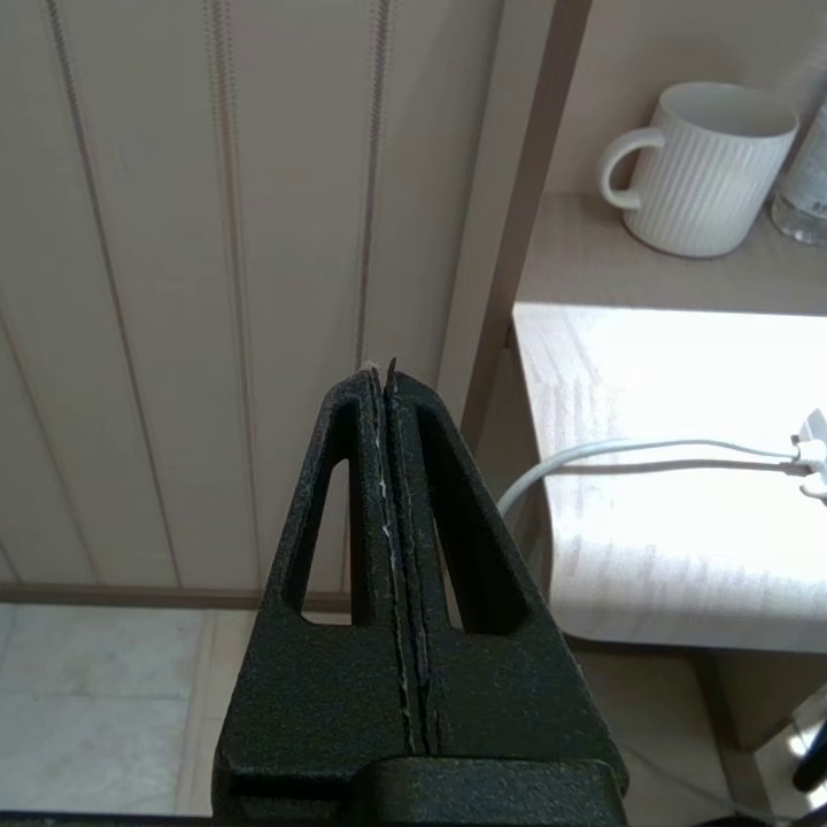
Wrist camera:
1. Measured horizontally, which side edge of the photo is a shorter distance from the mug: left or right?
right
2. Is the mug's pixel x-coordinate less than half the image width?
no
